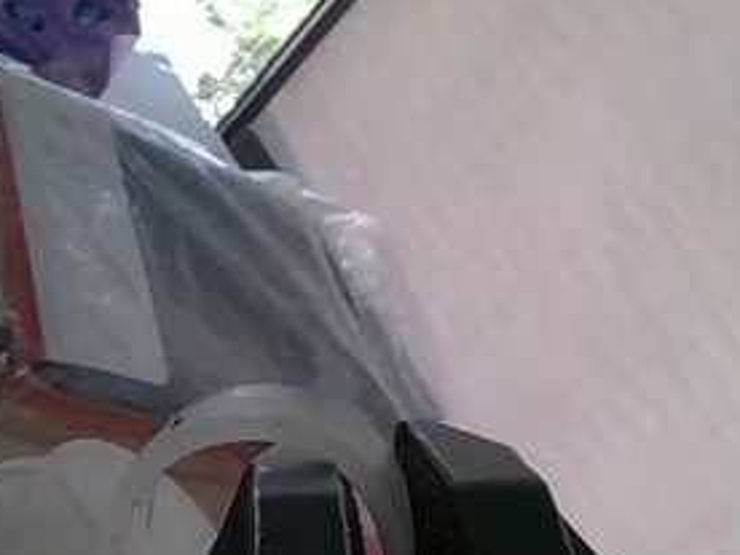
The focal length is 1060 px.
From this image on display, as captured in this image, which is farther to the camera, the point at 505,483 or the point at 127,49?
the point at 127,49

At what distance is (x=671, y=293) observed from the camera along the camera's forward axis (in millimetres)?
832

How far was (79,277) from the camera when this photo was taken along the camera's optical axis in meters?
0.41

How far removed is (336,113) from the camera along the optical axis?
1.03 m

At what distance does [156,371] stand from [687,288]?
52.2 cm

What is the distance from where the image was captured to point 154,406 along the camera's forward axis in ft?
1.35

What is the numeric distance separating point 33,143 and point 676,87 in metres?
0.56

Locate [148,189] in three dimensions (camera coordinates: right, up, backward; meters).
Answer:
(-0.103, 0.041, -0.495)

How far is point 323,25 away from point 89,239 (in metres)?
0.66

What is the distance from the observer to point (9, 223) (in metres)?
0.41

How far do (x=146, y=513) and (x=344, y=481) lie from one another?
3.1cm

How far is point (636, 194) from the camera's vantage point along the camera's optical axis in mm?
859

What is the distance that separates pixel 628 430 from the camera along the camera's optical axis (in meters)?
0.83

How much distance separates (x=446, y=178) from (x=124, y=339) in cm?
57.8

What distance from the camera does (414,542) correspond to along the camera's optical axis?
3.50 inches

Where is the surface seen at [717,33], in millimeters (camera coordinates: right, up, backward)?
(253, 176, -845)

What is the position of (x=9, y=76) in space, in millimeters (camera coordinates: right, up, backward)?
(-163, 91, -476)

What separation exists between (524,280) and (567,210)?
0.211 ft

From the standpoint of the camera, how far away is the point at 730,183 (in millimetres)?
822
